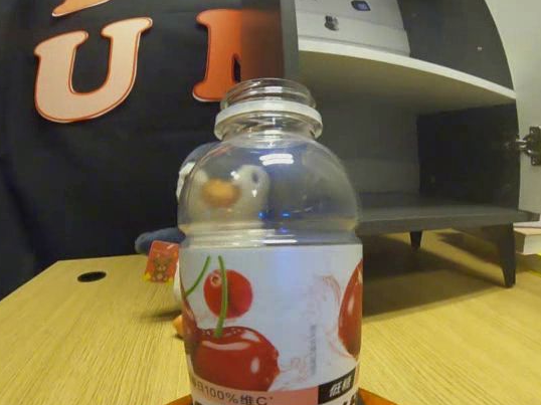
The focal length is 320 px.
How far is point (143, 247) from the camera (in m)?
0.329
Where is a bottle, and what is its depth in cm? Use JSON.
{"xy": [267, 216], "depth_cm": 9.0}
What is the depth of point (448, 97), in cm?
37.4
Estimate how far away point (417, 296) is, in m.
0.395
